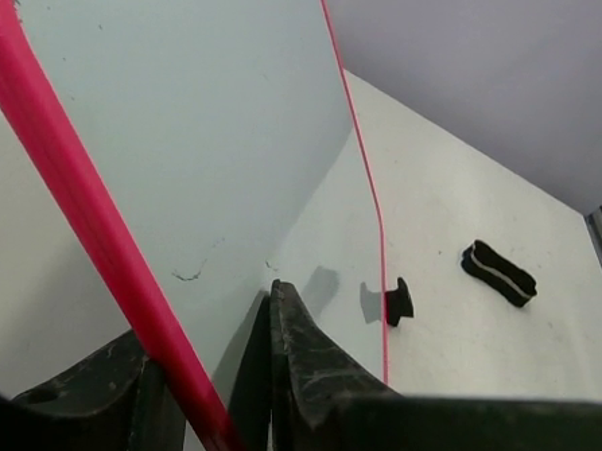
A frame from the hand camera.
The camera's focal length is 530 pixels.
1. Using depth, how far is the point at [85, 286] from the point at [124, 46] (inches)? No need to be exact. Just the number.
9
2. Between the point at [511, 263] and the point at [139, 255], what's the distance (inches)? No need to be exact. Just the number.
20
3. What's the straight distance from the point at [59, 30] over to the point at [261, 244] (inches)? No need to be exact. Just the number.
3
